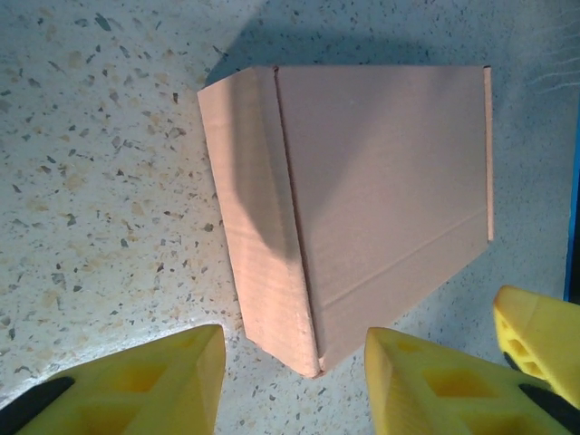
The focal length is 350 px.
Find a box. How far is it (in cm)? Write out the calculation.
Position in the image: (351, 171)
Edge pixels: (344, 66), (349, 353)
Span in pixels = sqrt((349 - 344)**2 + (353 - 66)**2) = 287 px
Real span ~ 10.0 cm
Distance from the camera = focal length * real span / span in pixels = 350 * 10.0 / 287 = 12.2 cm
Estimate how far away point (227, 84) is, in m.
0.107
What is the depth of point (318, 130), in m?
0.108
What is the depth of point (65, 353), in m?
0.107
